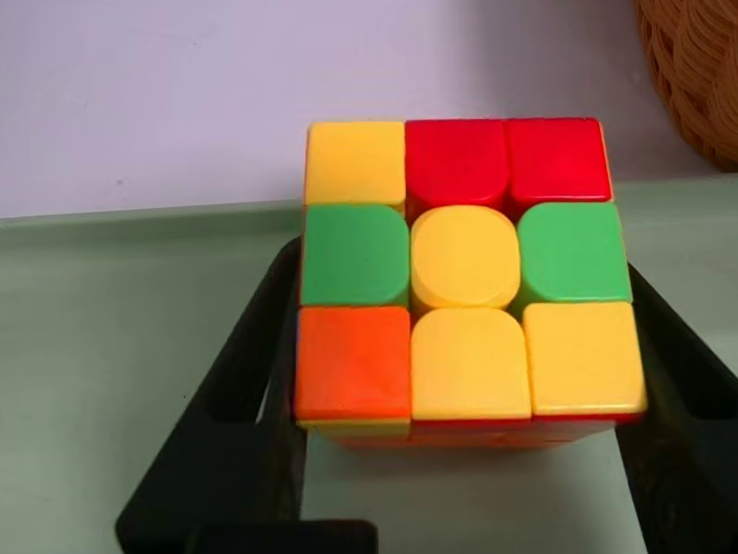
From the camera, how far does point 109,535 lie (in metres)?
0.135

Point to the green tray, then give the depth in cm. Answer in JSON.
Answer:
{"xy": [28, 371], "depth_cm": 15.2}

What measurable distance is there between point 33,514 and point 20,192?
9.6cm

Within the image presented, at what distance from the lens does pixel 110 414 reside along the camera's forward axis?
0.480ft

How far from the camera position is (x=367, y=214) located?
0.334ft

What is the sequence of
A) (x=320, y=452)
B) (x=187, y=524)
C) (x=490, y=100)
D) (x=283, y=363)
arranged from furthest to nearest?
(x=490, y=100) > (x=320, y=452) > (x=283, y=363) > (x=187, y=524)

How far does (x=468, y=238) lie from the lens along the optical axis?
0.325 feet

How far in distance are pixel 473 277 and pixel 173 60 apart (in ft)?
0.499

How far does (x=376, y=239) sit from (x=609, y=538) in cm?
9.1

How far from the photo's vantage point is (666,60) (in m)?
0.162

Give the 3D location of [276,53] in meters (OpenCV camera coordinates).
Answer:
(-0.032, -0.078, 0.195)

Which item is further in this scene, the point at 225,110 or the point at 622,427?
the point at 225,110

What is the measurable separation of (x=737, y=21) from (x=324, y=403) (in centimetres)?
10.5

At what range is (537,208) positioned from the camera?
0.332ft

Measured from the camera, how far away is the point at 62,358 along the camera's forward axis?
0.502 feet

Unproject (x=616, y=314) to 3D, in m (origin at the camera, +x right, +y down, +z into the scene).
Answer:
(0.043, 0.006, 0.093)

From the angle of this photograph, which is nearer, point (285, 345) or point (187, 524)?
point (187, 524)

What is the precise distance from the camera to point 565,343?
0.300 feet
